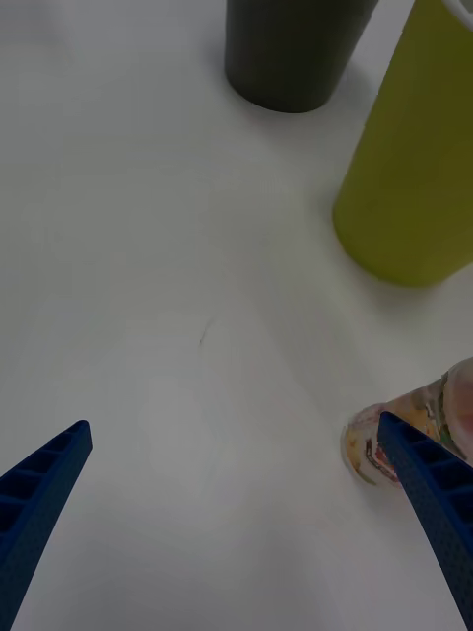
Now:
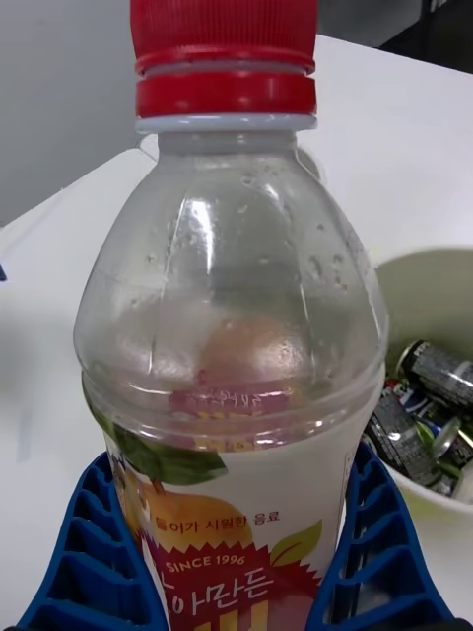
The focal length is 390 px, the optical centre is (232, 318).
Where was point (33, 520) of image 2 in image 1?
out of view
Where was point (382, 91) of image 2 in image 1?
out of view
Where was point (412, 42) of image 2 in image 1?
out of view
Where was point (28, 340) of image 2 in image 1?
out of view
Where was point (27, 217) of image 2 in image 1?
out of view
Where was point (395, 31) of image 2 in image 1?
out of view
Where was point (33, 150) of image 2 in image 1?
out of view
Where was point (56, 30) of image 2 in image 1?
out of view
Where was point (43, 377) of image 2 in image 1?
out of view
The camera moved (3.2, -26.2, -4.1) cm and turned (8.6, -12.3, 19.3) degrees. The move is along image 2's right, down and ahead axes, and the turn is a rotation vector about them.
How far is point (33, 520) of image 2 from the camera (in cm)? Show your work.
In image 1: out of view, so can't triangulate
Depth ≈ 47.6 cm
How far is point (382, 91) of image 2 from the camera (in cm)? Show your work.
In image 1: out of view, so can't triangulate
Depth ≈ 82.6 cm
